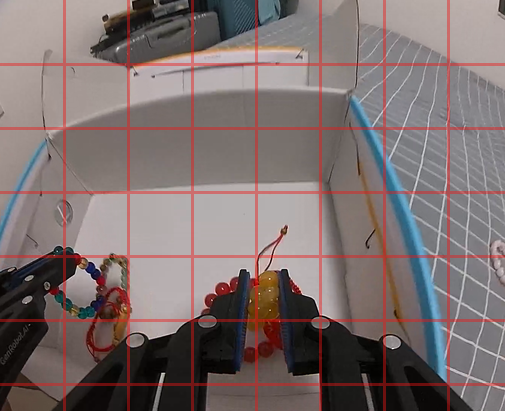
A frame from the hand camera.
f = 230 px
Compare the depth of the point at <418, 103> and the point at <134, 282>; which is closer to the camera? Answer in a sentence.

For the point at <418, 103> versus the point at <134, 282>, closer to the camera is the point at <134, 282>.

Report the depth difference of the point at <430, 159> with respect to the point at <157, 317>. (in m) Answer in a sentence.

Depth-wise, the point at <430, 159> exceeds the point at <157, 317> by 0.109 meters.

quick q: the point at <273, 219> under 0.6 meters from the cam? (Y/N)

Y

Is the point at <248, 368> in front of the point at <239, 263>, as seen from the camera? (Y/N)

Y

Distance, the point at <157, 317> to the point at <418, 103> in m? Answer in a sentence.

The Euclidean distance from the point at <157, 317> to the point at <418, 103> measures 0.659 meters.

